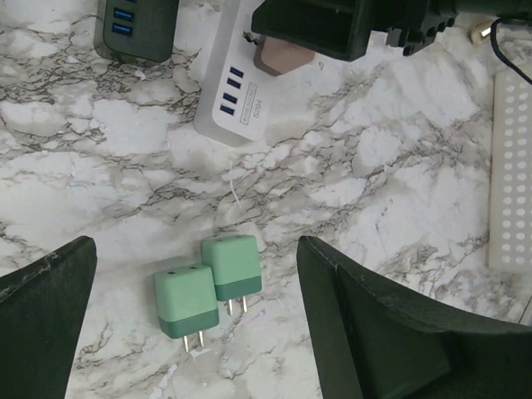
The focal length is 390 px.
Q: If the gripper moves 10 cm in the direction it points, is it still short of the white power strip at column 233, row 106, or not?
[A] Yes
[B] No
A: A
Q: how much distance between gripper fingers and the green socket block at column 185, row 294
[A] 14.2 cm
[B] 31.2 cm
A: A
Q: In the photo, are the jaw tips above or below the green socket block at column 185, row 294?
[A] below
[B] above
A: B
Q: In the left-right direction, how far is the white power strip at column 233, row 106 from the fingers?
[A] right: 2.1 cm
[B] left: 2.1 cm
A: A
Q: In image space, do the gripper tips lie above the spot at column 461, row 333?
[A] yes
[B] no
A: A
